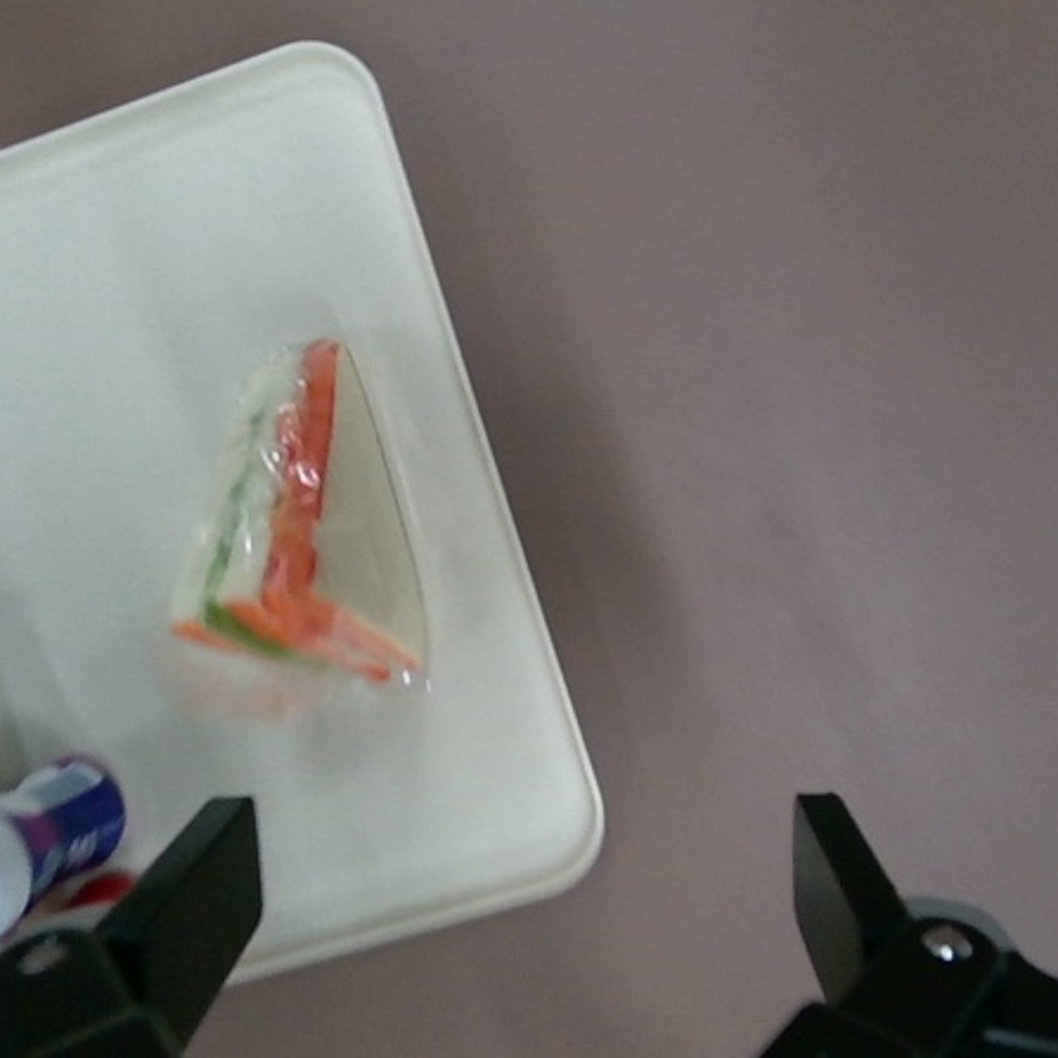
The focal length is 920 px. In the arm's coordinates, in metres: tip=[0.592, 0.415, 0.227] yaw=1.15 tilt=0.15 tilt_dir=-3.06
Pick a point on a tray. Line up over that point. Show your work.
Tray: at (57, 306)
Where the gripper would land: (615, 616)
Offset right in the picture ≈ -0.248 m
Offset up in the picture ≈ 0.143 m
Picture right, in the arm's axes = (cos(yaw), sin(yaw)) = (cos(1.15), sin(1.15)) = (0.408, 0.913)
Picture up, in the arm's axes = (-sin(yaw), cos(yaw)) = (-0.913, 0.408)
Move = offset right × picture right + offset up × picture up = -0.248 × (0.408, 0.913) + 0.143 × (-0.913, 0.408) = (-0.232, -0.168) m
Goal = tip + move = (0.592, 0.415) + (-0.232, -0.168) = (0.360, 0.247) m
Distance to move = √((-0.232)² + (-0.168)²) = 0.286 m
Lined up already (within 0.02 m)? 0.286 ≥ 0.02, so no
